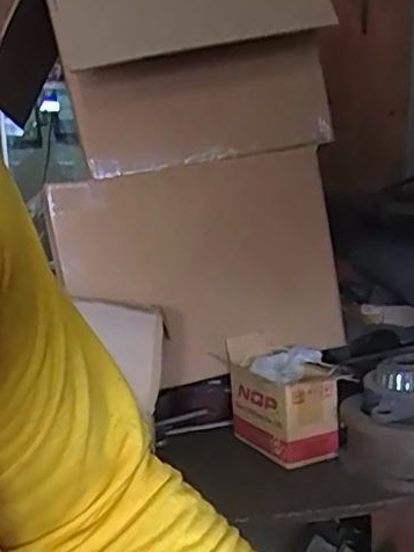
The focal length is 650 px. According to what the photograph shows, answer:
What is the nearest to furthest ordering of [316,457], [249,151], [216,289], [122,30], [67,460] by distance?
1. [67,460]
2. [316,457]
3. [122,30]
4. [249,151]
5. [216,289]

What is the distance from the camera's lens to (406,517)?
953mm

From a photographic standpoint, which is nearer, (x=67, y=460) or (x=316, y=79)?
(x=67, y=460)

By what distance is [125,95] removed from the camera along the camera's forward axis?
4.340 ft

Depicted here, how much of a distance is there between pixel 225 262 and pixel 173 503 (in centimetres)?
114.2

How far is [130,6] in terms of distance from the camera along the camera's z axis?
1.199 m

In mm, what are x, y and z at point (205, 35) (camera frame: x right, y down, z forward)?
(0, -414, 1161)

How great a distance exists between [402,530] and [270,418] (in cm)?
28.0

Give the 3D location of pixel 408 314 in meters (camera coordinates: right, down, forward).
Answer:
(0.523, 0.101, 1.638)

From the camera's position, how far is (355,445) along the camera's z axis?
1.040 meters

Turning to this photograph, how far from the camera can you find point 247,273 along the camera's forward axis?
143.7 cm

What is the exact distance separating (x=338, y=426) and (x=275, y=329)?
13.94 inches

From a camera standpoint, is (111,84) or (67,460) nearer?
(67,460)

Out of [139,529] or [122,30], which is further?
[122,30]

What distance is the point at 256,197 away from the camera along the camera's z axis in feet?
4.516

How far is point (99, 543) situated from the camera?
314 millimetres

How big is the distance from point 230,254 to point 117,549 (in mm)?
1155

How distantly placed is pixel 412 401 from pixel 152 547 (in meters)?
0.746

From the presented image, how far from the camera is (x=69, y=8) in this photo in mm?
1209

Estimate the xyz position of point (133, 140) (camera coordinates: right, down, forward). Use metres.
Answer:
(-0.139, -0.259, 1.290)

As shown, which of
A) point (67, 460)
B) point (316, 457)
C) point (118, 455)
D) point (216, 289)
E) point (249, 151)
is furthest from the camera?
point (216, 289)

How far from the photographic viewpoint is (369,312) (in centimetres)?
172.2

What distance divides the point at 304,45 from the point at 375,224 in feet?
1.286
